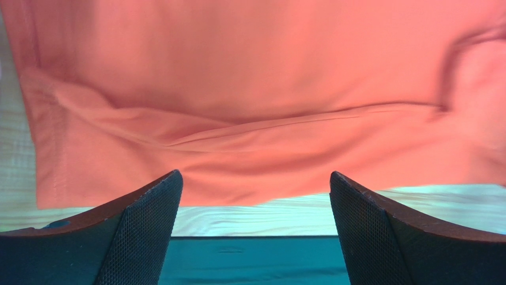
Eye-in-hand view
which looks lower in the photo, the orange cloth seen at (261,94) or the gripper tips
In the photo, the gripper tips appear lower than the orange cloth seen at (261,94).

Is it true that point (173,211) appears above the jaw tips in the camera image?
No.

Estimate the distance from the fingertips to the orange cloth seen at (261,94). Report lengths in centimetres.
I estimate 9.8 centimetres.

